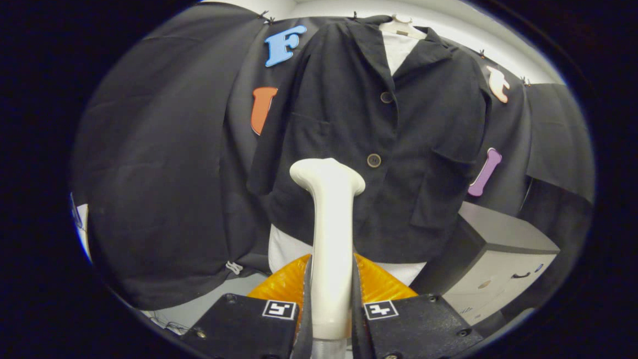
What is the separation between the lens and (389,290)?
7.9 cm

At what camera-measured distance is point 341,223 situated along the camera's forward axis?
0.134 metres

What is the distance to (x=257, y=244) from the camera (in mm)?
1220

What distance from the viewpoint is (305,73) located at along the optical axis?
28.8 cm

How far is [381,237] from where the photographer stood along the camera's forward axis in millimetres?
285

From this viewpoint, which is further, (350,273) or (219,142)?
(219,142)

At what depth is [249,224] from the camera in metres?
1.143

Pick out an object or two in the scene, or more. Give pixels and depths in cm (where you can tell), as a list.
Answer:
- garment steamer (330, 226): 13.1 cm
- white hanger (400, 27)
- black short-sleeved buttoned jacket (373, 137): 27.2 cm

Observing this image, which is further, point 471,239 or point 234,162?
point 234,162

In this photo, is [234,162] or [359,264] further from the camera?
[234,162]

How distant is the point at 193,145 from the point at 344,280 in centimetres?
90.0

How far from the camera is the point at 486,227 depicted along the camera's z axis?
9.40 inches

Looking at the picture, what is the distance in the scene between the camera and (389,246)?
0.932ft

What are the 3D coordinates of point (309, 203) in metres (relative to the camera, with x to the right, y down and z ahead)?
(-0.017, 0.047, 0.305)

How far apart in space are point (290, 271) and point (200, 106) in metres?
0.880

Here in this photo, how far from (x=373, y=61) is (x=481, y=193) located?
0.930m

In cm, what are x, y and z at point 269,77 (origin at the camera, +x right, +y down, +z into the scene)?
(-26.9, -61.2, 77.6)

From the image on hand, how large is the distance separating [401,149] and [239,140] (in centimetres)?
82.3
